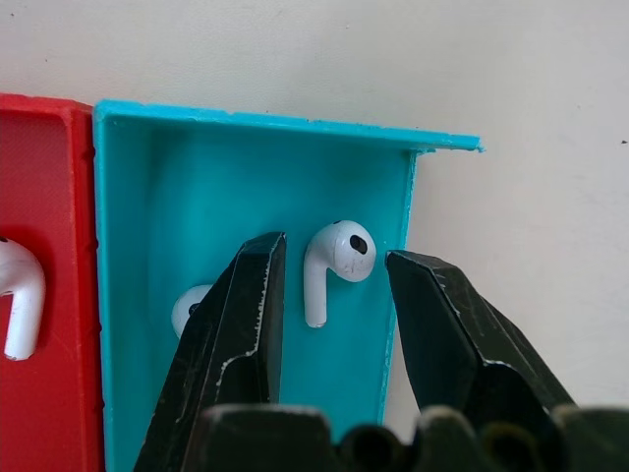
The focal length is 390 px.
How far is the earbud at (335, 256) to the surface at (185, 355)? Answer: 4.4 cm
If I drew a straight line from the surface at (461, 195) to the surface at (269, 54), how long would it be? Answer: 6.5 cm
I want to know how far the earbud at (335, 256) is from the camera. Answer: 9.5 cm
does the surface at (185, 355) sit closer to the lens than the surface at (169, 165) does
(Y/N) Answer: Y
